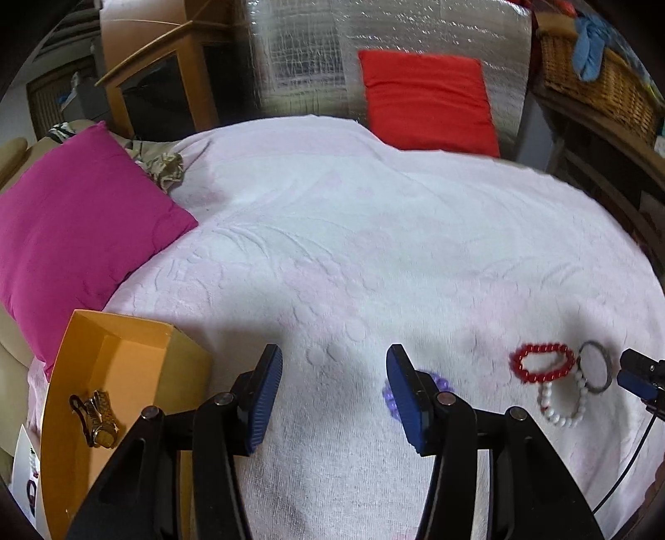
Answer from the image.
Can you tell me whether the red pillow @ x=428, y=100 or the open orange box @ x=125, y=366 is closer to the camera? Pretty sure it's the open orange box.
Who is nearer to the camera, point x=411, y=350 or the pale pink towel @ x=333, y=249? Pretty sure it's point x=411, y=350.
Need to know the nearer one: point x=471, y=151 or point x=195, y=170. I'd say point x=195, y=170.
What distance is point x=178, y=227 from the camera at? Around 35.6 cm.
